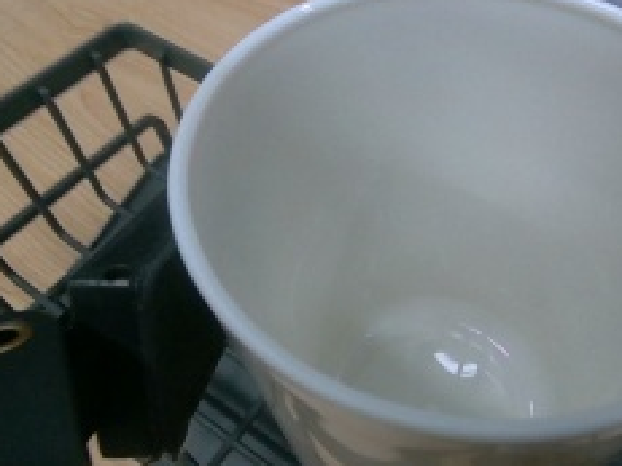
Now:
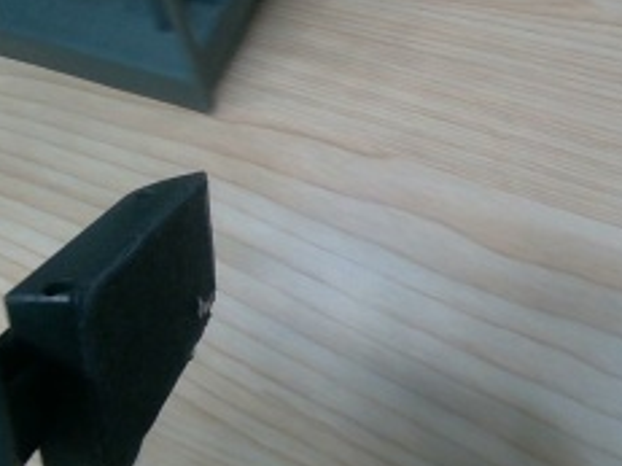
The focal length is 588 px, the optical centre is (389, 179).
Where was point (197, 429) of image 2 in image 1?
out of view
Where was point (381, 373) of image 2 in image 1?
out of view
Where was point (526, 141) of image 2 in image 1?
out of view
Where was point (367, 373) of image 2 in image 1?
out of view
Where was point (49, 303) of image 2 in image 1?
on the gripper
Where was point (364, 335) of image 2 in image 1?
out of view
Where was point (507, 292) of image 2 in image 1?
out of view
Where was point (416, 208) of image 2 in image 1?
out of view
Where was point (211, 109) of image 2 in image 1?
out of view
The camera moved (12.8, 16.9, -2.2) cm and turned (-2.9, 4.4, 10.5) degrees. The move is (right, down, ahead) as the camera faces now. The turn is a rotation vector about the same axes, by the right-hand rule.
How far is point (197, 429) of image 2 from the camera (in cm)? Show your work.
Same point in image 1: out of view, so can't triangulate
Depth by eye ≈ 12.8 cm
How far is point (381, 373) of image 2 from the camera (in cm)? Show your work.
Same point in image 1: out of view, so can't triangulate
Depth by eye ≈ 13.5 cm
